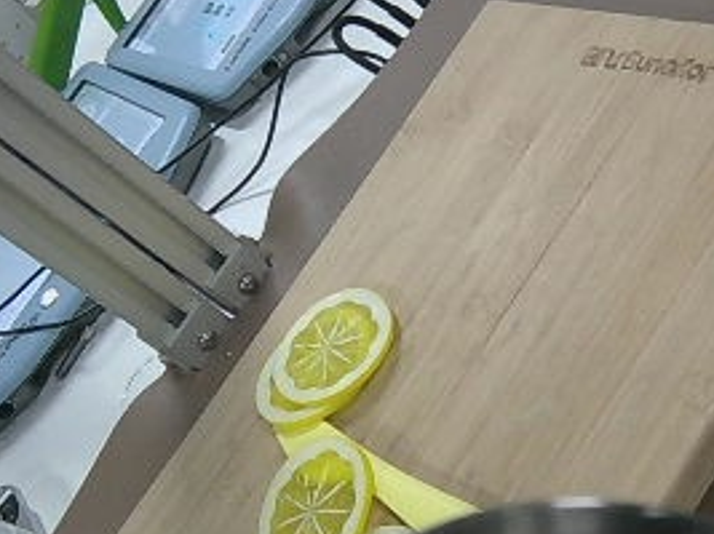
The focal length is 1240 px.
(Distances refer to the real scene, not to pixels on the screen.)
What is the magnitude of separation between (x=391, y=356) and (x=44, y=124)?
175 mm

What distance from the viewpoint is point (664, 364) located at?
40.9 cm

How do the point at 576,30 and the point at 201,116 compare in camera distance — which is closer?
the point at 576,30

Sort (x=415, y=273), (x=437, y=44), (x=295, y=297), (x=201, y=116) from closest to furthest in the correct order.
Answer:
(x=415, y=273) < (x=295, y=297) < (x=437, y=44) < (x=201, y=116)

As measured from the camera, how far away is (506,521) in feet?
0.685

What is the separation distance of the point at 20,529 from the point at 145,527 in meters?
0.261

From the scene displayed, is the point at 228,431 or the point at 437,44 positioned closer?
the point at 228,431

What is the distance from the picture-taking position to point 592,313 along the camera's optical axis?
0.443m

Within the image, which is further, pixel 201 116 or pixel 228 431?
pixel 201 116

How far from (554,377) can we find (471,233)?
0.093m

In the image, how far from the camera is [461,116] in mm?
559

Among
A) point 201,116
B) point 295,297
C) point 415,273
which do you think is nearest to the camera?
point 415,273

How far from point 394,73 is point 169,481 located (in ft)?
0.771

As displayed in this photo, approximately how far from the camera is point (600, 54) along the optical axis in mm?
521

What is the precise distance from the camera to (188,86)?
95.3cm

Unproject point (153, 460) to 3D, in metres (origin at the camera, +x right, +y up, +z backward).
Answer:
(-0.094, -0.090, -0.583)

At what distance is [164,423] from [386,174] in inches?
6.20

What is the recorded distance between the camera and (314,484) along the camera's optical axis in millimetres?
472

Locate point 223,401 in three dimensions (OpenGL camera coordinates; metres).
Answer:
(-0.059, -0.060, -0.554)

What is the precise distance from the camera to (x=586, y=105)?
50.8 cm

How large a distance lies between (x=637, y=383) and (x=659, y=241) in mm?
58

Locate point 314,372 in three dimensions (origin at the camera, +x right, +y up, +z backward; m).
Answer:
(-0.017, -0.043, -0.506)

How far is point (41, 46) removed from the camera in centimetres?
105.8
